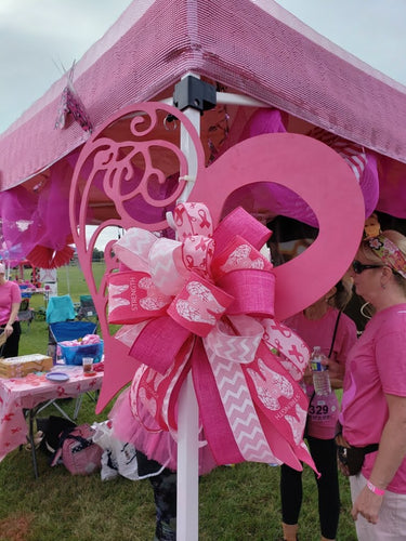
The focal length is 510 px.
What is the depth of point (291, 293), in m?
1.160
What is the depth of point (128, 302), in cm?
116.0
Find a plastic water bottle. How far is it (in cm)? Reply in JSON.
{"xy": [319, 372], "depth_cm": 193.6}
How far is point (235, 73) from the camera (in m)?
1.295
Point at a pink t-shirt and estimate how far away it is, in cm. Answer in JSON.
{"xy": [338, 354], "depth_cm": 203.6}
